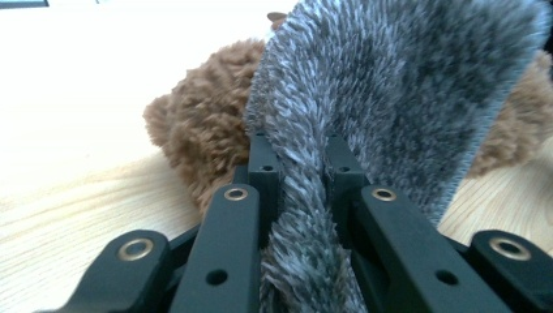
<question>Tell which is farther away: the cloth at (391,98) or the bear at (196,131).</question>
<answer>bear</answer>
<question>Tell which is farther away: the surface at (127,107) or the surface at (491,84).</question>
<answer>surface at (127,107)</answer>
<question>Tell which is farther away: the surface at (31,103) or the surface at (94,65).</question>
<answer>surface at (94,65)</answer>
